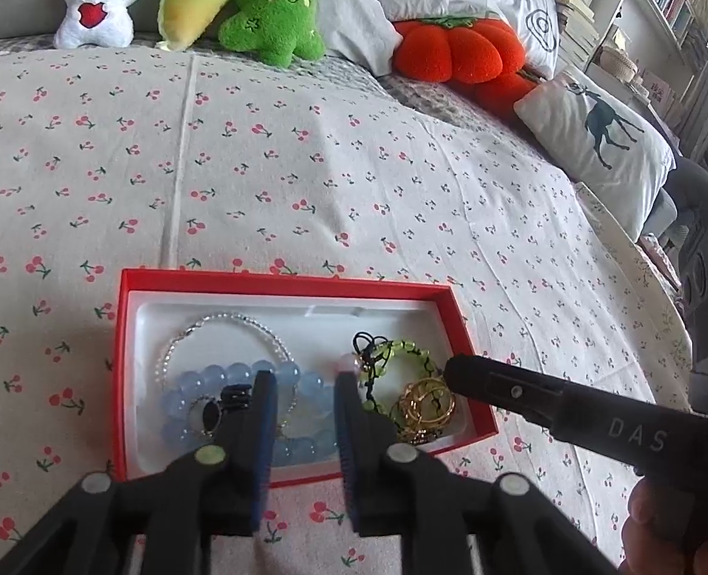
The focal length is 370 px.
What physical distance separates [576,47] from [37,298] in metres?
1.429

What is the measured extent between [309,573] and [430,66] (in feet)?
2.623

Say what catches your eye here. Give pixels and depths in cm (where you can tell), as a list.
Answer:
- deer pillow [605,134]: 63.7 cm
- green bead bracelet [394,347]
- red box [435,298]: 22.1 cm
- clear bead bracelet [223,325]
- red pumpkin cushion [454,52]: 63.5 cm
- blue bead bracelet [211,383]

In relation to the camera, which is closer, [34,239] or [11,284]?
[11,284]

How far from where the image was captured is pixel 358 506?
67 mm

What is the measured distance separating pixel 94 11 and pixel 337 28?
15.68 inches

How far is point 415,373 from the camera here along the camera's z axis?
0.655 feet

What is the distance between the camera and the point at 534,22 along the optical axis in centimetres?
79.9

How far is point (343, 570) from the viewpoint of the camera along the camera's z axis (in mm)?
146

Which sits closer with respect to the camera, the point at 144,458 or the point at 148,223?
the point at 144,458

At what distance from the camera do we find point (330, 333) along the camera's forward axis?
7.35 inches

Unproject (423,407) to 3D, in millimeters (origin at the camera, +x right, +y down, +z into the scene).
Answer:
(36, 60, 180)

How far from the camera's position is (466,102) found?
28.89 inches

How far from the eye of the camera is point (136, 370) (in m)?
0.130

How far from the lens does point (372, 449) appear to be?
0.081 meters

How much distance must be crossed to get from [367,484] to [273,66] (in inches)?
21.02

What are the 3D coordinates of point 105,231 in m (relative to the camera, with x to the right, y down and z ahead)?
(-0.155, -0.037, 0.197)

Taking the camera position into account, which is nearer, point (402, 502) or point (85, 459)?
point (402, 502)
